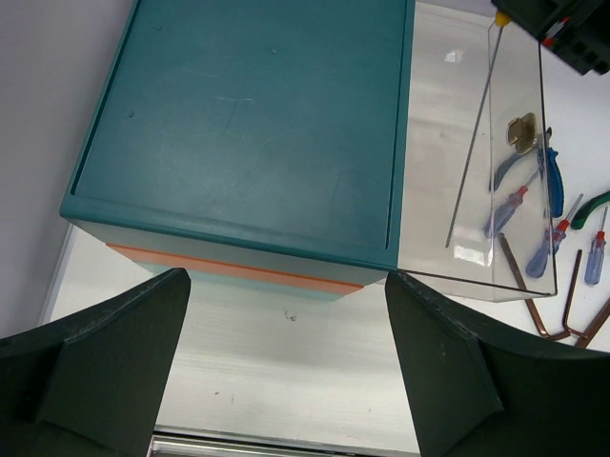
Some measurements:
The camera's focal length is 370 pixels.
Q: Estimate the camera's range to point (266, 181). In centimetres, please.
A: Depth: 25.8 cm.
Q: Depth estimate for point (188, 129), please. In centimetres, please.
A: Around 26.0 cm.
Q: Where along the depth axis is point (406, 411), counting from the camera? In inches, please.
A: Roughly 17.6 in.
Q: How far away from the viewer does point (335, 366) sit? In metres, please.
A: Its depth is about 0.454 m.
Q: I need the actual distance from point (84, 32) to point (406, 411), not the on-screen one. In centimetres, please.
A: 62.3 cm
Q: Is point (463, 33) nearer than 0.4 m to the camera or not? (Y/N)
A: N.
